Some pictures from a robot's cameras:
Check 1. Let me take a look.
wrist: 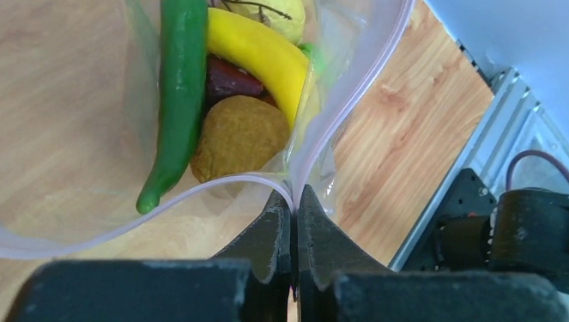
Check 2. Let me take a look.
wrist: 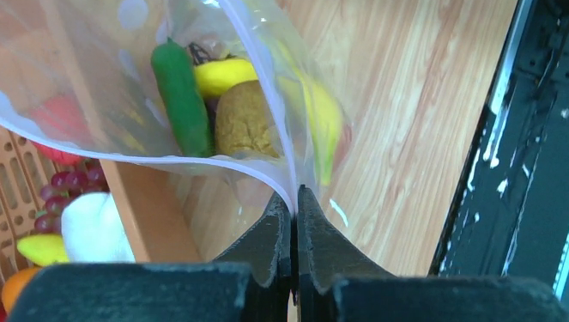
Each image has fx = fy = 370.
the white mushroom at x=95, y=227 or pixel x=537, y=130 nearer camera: The white mushroom at x=95, y=227.
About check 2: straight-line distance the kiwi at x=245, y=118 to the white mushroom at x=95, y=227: 21.4 centimeters.
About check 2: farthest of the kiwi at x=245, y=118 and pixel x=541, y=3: Pixel x=541, y=3.
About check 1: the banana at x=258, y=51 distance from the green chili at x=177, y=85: 6.1 centimeters.
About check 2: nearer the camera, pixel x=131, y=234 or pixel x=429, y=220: Pixel x=131, y=234.
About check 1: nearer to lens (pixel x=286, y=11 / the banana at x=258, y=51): The banana at x=258, y=51.
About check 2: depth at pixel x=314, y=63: 40.4 centimeters.
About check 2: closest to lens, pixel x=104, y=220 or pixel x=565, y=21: Pixel x=104, y=220.
